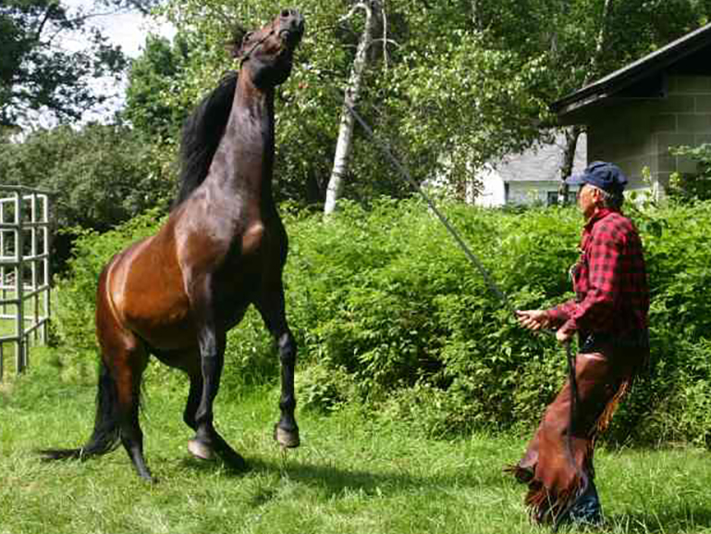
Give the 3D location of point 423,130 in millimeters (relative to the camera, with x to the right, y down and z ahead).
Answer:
(1211, -2406, 16617)

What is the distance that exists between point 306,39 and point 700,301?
11477 mm

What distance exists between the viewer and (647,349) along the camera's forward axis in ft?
14.4

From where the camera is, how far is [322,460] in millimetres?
6364

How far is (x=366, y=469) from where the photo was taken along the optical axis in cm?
615

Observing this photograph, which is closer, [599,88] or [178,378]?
[178,378]

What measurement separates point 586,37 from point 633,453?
59.0ft

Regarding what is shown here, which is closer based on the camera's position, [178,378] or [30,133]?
[178,378]

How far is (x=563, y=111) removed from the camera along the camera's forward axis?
1408cm

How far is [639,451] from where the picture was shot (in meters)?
6.58

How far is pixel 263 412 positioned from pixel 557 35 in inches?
677

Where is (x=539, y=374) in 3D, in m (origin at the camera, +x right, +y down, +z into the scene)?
(1.34, 0.78, 6.84)

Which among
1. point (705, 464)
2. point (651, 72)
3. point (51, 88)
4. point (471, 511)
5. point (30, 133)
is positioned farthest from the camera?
point (51, 88)

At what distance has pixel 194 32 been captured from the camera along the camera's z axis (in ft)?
60.4

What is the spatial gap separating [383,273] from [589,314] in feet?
11.0

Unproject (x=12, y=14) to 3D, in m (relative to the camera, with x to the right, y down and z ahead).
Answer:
(-15.75, -11.59, 43.10)

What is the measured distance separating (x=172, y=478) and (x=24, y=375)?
488 cm

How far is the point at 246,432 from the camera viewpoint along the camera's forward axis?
287 inches

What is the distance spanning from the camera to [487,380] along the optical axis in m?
7.00

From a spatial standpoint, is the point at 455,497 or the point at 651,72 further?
the point at 651,72

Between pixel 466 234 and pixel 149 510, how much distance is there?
3.70m

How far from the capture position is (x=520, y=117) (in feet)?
63.0

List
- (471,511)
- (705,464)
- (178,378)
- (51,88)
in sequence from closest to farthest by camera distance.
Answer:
(471,511) < (705,464) < (178,378) < (51,88)
